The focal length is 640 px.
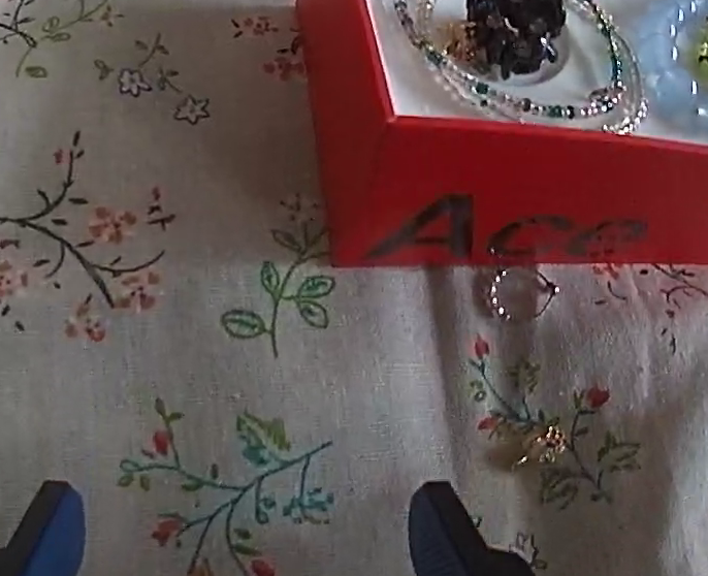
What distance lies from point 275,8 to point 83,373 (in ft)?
0.406

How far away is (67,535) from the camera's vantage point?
0.096 meters

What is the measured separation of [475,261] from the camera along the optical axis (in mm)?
159

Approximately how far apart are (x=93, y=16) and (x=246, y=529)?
147 millimetres

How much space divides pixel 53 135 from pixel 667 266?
176 mm

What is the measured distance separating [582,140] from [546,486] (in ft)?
0.268

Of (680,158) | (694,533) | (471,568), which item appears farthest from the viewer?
(694,533)

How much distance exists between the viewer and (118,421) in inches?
5.08

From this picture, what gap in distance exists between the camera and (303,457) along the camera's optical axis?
13.5 cm

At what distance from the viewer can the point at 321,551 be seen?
129mm

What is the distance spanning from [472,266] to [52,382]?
107 mm

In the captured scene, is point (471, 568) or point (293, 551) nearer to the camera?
point (471, 568)

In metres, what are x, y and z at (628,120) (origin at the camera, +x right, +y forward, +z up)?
(0.070, 0.145, 0.042)

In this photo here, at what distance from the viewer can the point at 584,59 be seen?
0.151 meters

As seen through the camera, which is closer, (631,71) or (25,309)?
(25,309)

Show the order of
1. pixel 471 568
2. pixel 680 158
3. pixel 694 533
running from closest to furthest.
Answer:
pixel 471 568 < pixel 680 158 < pixel 694 533

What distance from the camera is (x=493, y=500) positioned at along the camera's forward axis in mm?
142

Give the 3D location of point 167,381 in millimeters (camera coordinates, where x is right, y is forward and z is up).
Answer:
(-41, 134, -20)

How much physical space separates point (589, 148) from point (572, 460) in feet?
0.251

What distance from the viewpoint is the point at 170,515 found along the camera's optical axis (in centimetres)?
12.5

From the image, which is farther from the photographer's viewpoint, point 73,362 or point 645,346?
point 645,346

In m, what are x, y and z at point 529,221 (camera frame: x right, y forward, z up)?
(0.040, 0.141, 0.015)

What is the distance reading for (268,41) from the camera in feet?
0.583
